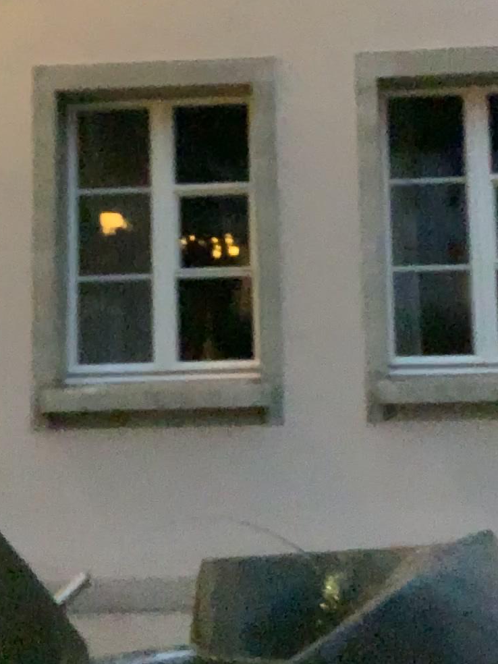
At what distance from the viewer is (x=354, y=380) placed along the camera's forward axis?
4.65 meters

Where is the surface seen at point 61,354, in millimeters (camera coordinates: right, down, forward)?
(-839, 96, 4918)

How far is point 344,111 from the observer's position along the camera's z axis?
4685mm

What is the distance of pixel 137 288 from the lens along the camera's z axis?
4944 mm

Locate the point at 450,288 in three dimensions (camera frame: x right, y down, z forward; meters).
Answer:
(0.90, -0.19, 4.82)

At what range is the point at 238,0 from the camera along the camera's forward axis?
4.74 metres

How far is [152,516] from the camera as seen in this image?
472 centimetres

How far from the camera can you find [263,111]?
4.73 meters

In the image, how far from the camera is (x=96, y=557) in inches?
185

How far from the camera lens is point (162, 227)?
493cm

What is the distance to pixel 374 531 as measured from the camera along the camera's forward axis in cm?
464

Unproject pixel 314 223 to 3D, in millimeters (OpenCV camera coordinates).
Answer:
(282, -473, 4672)

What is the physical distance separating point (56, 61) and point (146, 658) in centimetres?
334
